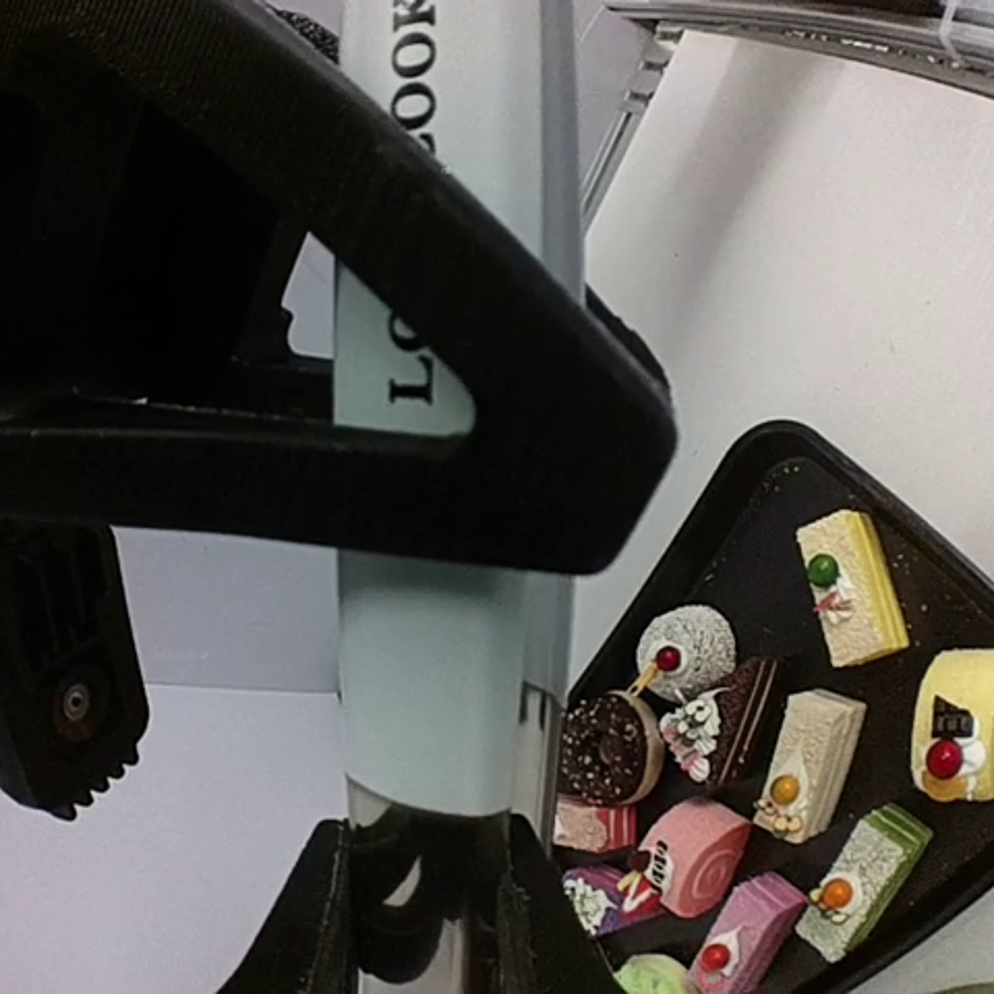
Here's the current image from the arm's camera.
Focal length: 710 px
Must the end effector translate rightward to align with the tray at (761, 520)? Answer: Yes
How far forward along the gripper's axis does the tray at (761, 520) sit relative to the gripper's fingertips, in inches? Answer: 10 inches
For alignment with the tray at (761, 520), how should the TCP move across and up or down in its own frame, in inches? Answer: Right: 7 inches; down: 3 inches
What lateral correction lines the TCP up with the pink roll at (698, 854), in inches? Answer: Right: 5 inches
